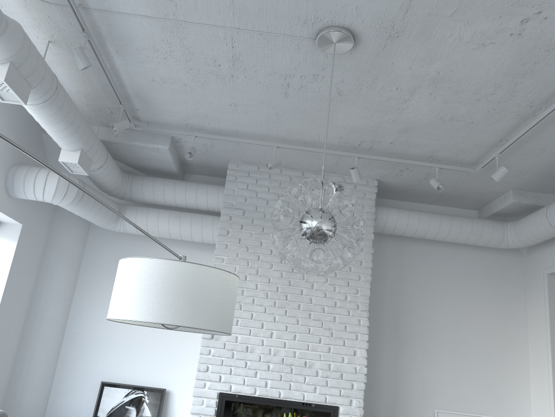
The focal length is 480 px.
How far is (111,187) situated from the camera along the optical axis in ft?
16.6

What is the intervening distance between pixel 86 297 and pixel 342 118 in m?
3.45

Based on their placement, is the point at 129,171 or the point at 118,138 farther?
the point at 129,171

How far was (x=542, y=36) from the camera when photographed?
289cm

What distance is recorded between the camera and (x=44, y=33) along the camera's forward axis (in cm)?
345

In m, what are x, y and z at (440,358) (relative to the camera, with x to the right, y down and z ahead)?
(1.83, 1.67, 5.39)

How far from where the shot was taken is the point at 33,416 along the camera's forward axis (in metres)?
4.85

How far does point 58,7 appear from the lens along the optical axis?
3151mm

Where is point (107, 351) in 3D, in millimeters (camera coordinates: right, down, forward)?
(-1850, 1544, 5216)

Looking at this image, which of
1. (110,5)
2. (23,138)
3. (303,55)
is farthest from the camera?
(23,138)

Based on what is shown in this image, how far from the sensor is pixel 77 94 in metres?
4.26

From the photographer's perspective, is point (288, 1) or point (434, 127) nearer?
point (288, 1)

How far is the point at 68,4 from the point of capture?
10.2 feet

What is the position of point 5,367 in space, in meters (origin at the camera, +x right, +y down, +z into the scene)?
(-2.65, 1.55, 4.68)

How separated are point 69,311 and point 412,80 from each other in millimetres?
4279

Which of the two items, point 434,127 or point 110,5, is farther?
point 434,127

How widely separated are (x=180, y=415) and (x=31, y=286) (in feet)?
6.77

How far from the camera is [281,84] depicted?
373cm

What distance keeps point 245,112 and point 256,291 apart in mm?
1820

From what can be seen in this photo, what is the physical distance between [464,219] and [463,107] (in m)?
2.01

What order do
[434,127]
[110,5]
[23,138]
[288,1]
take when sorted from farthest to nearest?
[23,138]
[434,127]
[110,5]
[288,1]

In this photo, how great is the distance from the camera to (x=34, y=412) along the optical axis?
487 centimetres

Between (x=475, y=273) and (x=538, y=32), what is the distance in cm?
346
